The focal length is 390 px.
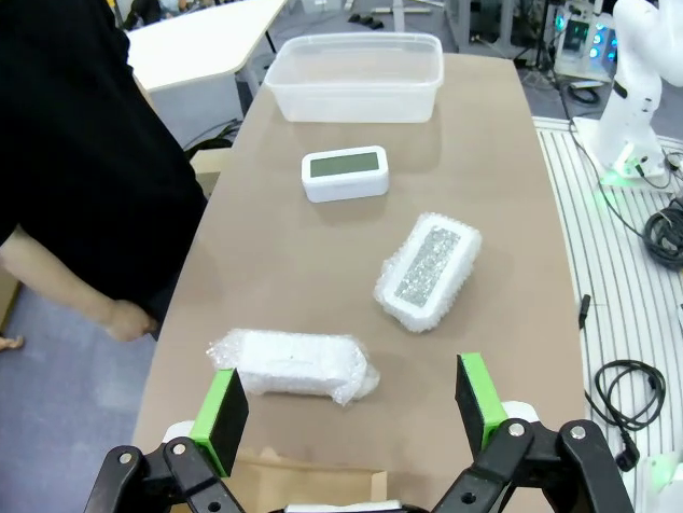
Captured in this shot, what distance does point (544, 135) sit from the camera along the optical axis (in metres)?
0.844

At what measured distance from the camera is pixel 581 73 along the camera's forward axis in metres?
2.051

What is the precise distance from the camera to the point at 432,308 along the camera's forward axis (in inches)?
17.77

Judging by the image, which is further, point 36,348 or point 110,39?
point 36,348

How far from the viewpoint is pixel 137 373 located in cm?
147.4

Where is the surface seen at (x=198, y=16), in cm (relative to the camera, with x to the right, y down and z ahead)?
(-55.8, -93.6, 125.9)

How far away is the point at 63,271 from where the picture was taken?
55.6 cm

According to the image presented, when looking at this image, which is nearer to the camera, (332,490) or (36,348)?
(332,490)

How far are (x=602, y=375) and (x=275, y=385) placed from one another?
0.529 metres

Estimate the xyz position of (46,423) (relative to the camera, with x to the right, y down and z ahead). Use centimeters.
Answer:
(-141.3, 78.9, 136.9)

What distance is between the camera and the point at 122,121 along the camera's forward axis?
55.1 cm

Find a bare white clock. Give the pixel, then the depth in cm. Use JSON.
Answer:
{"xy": [344, 172], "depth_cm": 59.9}

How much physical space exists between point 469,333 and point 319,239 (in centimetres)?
25.9

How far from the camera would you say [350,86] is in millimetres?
637

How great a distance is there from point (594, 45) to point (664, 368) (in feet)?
7.898

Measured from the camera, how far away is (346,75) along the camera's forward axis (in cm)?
81.8

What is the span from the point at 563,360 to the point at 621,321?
0.257 metres

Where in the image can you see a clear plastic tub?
[354, 75]

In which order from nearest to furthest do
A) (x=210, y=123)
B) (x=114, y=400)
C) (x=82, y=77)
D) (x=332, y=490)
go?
1. (x=332, y=490)
2. (x=82, y=77)
3. (x=114, y=400)
4. (x=210, y=123)
